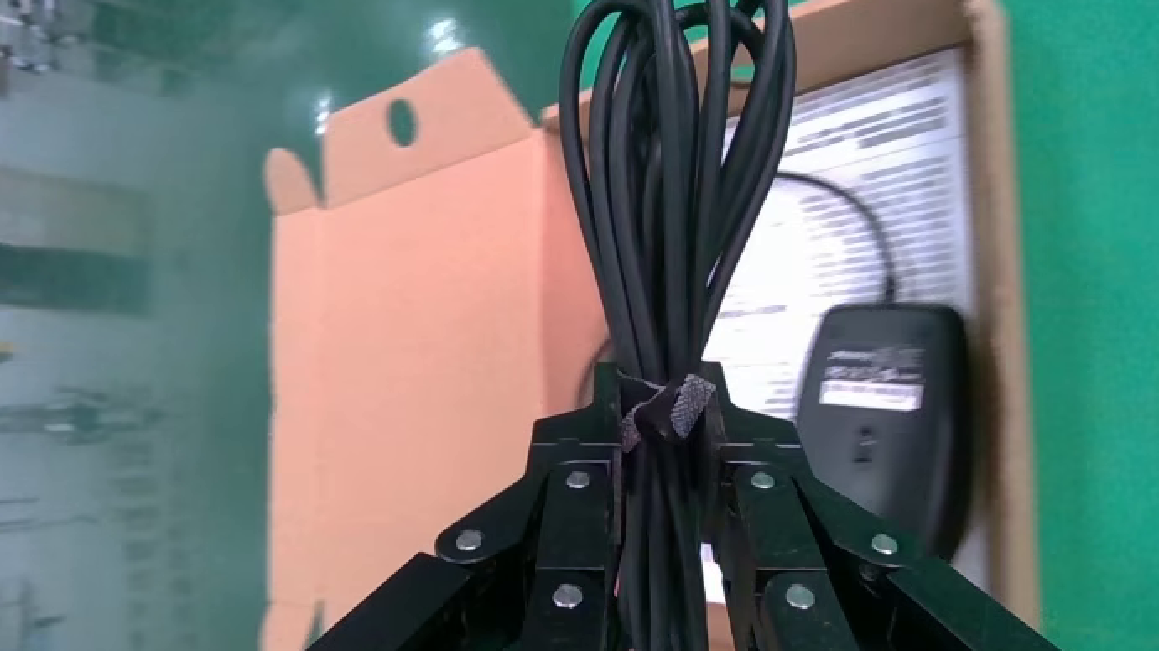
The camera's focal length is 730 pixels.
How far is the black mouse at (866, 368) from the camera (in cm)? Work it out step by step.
Physical span ≈ 5.1 cm
Edge pixels: (804, 368), (970, 370)
Apparent span = sqrt((970 - 804)^2 + (370 - 368)^2) = 166 px
Depth = focal length * physical span / apparent span = 730 * 5.1 / 166 = 22.4 cm
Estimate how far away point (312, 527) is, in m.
0.41
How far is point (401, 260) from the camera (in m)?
0.36
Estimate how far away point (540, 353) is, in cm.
29.9
